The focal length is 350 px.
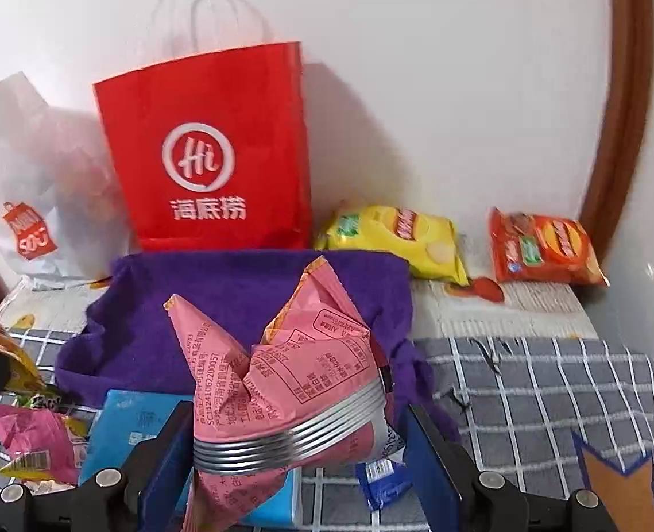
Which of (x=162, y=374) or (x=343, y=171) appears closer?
(x=162, y=374)

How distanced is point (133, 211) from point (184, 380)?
240 mm

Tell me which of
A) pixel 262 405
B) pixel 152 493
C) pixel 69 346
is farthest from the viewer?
pixel 69 346

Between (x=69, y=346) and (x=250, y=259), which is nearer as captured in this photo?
(x=69, y=346)

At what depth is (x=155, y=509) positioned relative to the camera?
0.189 feet

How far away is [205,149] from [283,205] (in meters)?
0.11

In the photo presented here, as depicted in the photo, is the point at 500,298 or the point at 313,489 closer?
the point at 313,489

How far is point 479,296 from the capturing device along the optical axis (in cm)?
40.9

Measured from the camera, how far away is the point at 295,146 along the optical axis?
34.9 centimetres

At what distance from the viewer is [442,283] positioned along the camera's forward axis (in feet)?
1.41

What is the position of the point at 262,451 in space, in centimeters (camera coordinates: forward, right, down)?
(7.4, -1.5, 4.3)

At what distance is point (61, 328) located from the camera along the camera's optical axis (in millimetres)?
355

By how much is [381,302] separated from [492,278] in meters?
0.18

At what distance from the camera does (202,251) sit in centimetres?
42.0

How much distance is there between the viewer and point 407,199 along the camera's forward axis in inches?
19.86

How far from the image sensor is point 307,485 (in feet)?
0.74

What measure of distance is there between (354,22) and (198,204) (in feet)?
0.99

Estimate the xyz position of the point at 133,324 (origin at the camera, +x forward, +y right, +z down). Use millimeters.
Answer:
(360, -222, 62)

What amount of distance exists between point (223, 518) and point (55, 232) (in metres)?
0.45

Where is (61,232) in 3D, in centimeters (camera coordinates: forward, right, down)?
(36.4, -34.0, -5.7)

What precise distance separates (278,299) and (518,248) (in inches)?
12.79

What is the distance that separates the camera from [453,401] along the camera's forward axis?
0.923 ft

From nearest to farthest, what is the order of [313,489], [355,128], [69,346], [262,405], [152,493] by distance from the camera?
[152,493] < [262,405] < [313,489] < [69,346] < [355,128]
